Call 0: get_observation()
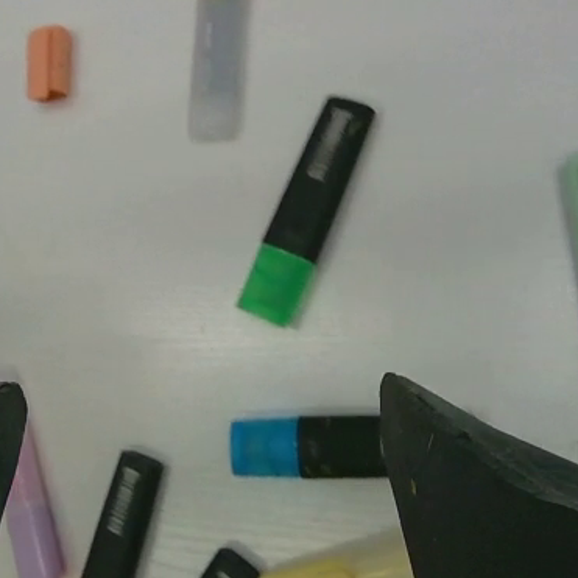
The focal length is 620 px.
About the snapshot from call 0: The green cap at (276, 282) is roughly 1.0 in across.
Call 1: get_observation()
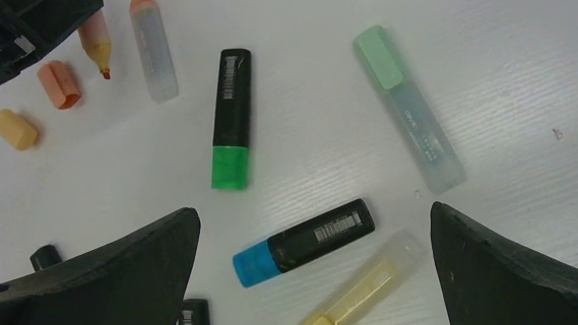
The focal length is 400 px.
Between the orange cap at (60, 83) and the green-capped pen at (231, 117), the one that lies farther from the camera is the orange cap.
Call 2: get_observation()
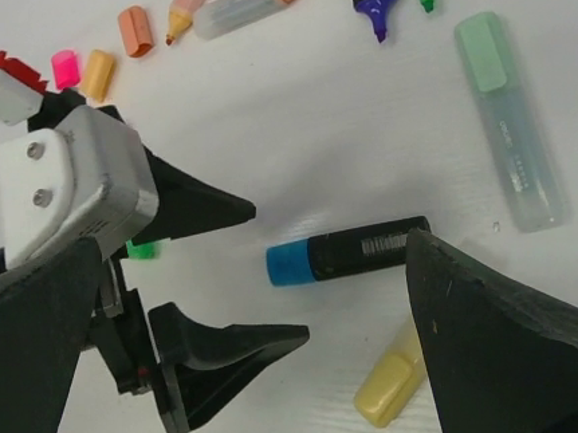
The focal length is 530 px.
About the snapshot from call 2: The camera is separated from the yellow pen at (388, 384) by 11.4 in.
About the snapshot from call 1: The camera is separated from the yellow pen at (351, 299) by 10.5 in.
